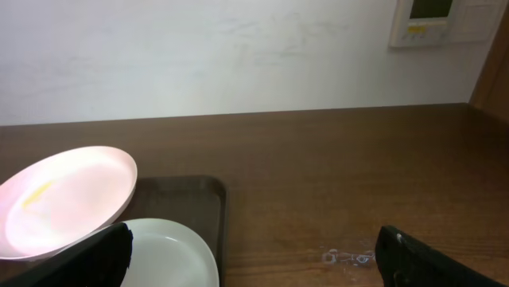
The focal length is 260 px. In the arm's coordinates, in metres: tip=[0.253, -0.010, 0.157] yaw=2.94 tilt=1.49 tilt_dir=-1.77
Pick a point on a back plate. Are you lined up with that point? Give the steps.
Back plate: pixel (64, 198)
Where the gripper would land, going straight down: below the image
Gap right in the image ≈ -0.281 m
Gap up in the image ≈ 0.214 m
Image right, in the arm's axes = (cos(yaw), sin(yaw)) = (cos(2.94), sin(2.94)) = (-0.980, 0.200)
Image up, in the arm's axes = (-sin(yaw), cos(yaw)) = (-0.200, -0.980)
Move = gap right * image right + gap up * image up = -0.281 * (-0.980, 0.200) + 0.214 * (-0.200, -0.980) = (0.233, -0.266) m
Goal = tip + move = (0.253, -0.010) + (0.233, -0.266) = (0.486, -0.276) m
Length of the move = sqrt(0.233^2 + (-0.266)^2) = 0.354 m
Lined up (within 0.02 m)? 0.354 >= 0.02, so no
